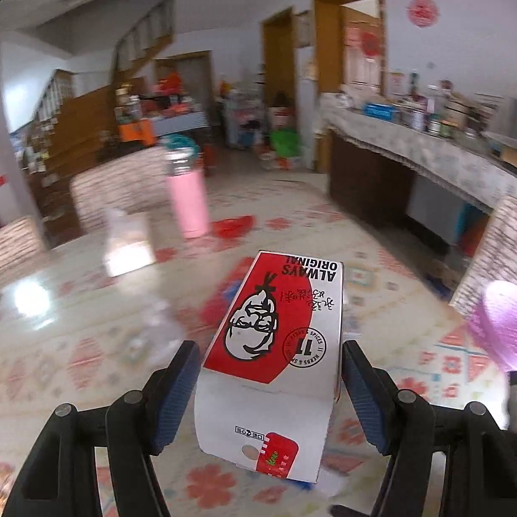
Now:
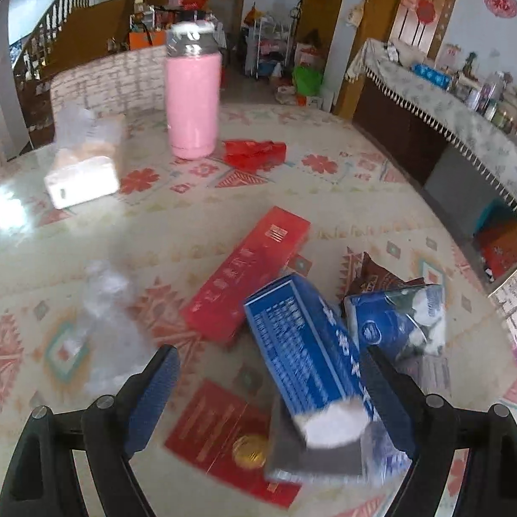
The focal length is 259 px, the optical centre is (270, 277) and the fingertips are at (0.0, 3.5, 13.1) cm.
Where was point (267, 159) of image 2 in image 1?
[243, 228]
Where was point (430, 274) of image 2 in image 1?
[356, 273]
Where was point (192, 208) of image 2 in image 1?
[201, 266]
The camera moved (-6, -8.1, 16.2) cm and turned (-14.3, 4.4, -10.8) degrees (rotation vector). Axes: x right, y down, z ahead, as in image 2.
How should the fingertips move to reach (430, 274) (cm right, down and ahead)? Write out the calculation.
In image 1: (356, 273)
Lens distortion: too large to triangulate
Depth by eye ~ 25.5 cm
Right of the camera ~ 18.3 cm
Down from the camera ~ -0.3 cm
From the fingertips = (right, down, depth) - fingertips = (18.3, -0.3, 25.5) - (0.0, 3.5, 13.1) = (18.3, -3.8, 12.4) cm
Between the fingers? no
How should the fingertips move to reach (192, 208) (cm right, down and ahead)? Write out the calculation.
In image 1: (201, 266)
Lens distortion: too large to triangulate
Depth by eye ~ 26.1 cm
Right of the camera ~ -8.3 cm
Down from the camera ~ -7.3 cm
From the fingertips = (right, down, depth) - fingertips = (-8.3, -7.3, 26.1) - (0.0, 3.5, 13.1) = (-8.3, -10.8, 13.0) cm
Between the fingers? no
